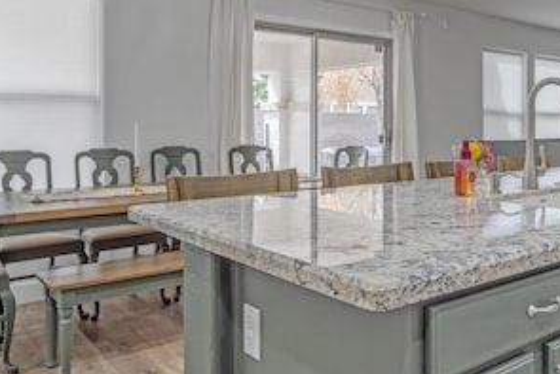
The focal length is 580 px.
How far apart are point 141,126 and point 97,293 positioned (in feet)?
5.93

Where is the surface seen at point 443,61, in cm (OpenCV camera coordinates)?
(183, -140, 623)

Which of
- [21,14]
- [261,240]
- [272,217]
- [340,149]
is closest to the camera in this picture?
[261,240]

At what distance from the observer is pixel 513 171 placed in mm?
2963

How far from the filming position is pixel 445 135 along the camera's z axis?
633cm

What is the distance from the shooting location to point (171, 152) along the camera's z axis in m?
4.46

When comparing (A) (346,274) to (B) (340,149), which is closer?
(A) (346,274)

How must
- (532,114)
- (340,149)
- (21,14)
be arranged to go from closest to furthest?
(532,114) → (21,14) → (340,149)

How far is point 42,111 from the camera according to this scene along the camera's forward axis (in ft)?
14.2

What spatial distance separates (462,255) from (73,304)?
7.48ft

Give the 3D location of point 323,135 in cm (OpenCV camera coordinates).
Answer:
(44, -50, 559)

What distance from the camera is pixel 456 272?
3.45 feet

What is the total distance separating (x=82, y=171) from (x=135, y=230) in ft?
2.34

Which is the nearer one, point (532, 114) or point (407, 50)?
point (532, 114)

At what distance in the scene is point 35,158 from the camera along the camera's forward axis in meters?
4.17

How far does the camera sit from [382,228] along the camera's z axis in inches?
58.0

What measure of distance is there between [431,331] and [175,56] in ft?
13.0

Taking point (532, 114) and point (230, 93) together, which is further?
point (230, 93)

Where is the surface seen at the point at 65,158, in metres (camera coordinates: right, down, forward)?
(-1.44, -0.22, 4.42)

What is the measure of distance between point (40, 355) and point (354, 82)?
363 cm

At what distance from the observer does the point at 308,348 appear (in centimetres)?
129

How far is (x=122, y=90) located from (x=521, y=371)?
151 inches

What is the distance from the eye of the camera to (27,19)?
13.8 feet
